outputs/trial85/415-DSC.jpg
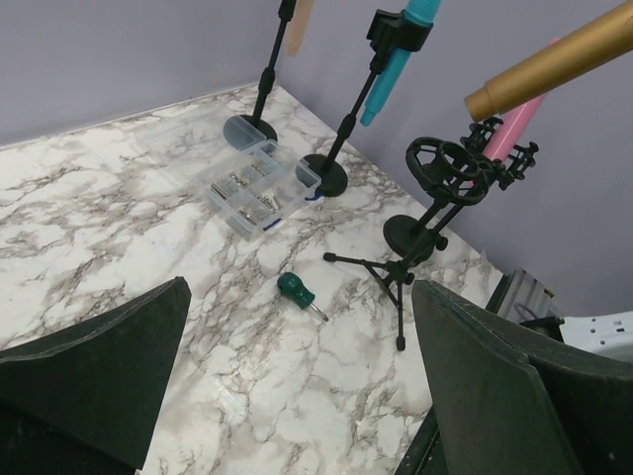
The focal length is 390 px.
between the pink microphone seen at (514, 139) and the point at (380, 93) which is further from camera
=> The point at (380, 93).
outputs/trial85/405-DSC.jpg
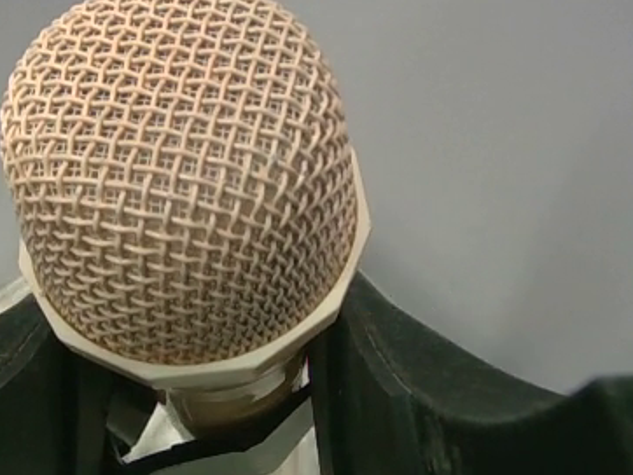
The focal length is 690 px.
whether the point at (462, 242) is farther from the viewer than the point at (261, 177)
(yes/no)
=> Yes.
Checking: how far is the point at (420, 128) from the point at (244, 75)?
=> 360 mm.
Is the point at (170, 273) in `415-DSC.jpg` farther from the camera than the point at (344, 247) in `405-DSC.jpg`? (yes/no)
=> Yes.
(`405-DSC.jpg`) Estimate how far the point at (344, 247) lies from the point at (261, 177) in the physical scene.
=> 24 mm.
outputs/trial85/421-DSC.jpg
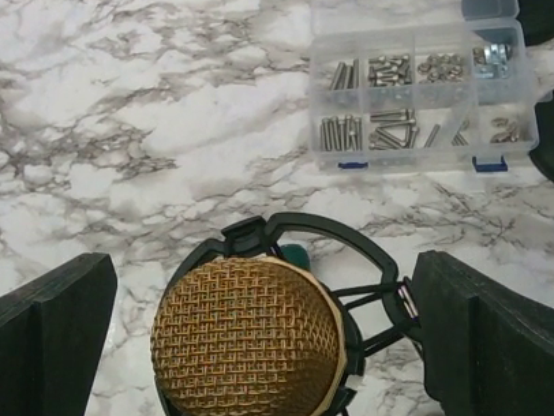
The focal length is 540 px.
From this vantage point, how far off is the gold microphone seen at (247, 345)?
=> 121 mm.
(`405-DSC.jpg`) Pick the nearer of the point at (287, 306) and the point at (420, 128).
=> The point at (287, 306).
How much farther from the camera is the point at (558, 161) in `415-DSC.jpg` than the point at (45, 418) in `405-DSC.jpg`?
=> 620 mm.
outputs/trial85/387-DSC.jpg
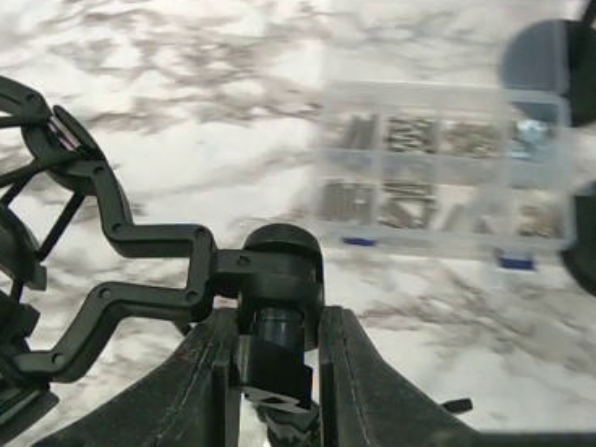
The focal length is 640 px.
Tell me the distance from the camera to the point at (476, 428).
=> 452 mm.
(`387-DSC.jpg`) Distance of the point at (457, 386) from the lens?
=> 466 mm.
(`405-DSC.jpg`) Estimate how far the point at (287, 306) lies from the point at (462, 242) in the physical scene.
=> 398 mm.
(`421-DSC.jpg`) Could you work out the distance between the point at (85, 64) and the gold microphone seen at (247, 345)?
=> 596 mm.
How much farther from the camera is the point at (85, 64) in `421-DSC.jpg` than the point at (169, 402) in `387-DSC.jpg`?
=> 548 mm.
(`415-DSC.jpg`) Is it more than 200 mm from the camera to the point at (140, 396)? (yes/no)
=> No.
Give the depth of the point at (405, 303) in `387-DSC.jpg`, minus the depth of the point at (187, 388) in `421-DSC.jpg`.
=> 373 mm.
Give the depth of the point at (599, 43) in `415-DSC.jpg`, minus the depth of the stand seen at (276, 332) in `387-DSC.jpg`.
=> 132 mm.
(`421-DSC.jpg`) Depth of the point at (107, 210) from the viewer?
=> 558 mm.
